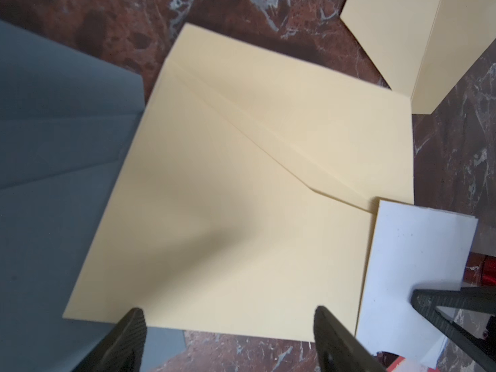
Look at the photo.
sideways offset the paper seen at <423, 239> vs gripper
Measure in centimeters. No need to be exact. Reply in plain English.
For the paper seen at <423, 239>: 16cm right.
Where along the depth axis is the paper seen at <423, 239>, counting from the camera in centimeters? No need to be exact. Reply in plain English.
Around 19cm.
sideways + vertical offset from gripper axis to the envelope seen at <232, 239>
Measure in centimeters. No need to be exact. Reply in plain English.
That's 0cm right and 1cm up.
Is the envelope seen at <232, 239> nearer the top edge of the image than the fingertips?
Yes.
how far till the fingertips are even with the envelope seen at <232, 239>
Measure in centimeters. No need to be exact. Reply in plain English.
4cm or so.
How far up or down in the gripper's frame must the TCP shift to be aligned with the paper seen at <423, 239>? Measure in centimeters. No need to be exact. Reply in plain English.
Move 3cm down.
